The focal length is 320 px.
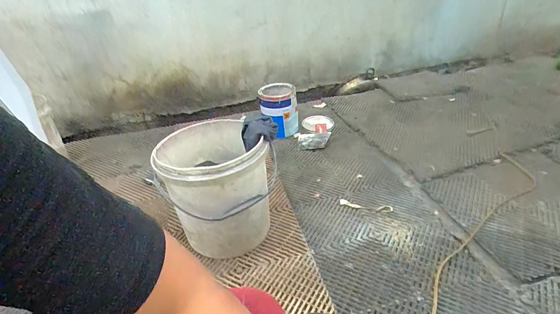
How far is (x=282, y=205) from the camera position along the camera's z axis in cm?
103.6

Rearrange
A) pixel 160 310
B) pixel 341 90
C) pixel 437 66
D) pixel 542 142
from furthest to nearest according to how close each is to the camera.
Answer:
pixel 437 66 → pixel 341 90 → pixel 542 142 → pixel 160 310

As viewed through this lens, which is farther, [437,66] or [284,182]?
[437,66]

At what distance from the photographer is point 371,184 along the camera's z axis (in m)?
1.09

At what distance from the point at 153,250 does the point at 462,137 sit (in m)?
1.38

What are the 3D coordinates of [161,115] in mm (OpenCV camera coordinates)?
(-629, -222, 1690)

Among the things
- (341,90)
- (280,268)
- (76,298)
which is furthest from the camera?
(341,90)

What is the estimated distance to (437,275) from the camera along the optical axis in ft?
2.59

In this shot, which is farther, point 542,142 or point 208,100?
point 208,100

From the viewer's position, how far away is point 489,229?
87.8 centimetres

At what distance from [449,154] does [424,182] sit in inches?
12.44

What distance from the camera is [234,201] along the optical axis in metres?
0.76

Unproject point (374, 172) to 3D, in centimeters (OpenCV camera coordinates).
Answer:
(33.7, 5.7, 114.2)

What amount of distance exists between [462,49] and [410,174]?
1.16m

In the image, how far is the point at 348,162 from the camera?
1.18 metres

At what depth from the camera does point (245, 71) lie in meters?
1.54

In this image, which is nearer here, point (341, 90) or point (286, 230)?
point (286, 230)

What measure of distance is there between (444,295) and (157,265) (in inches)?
28.41

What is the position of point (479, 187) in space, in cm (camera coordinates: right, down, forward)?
(64.3, 9.8, 103.1)

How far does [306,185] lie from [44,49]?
1.36 meters

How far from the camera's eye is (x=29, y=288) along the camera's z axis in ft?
0.75

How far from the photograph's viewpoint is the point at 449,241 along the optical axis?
86.8 centimetres

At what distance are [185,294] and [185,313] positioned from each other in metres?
0.01
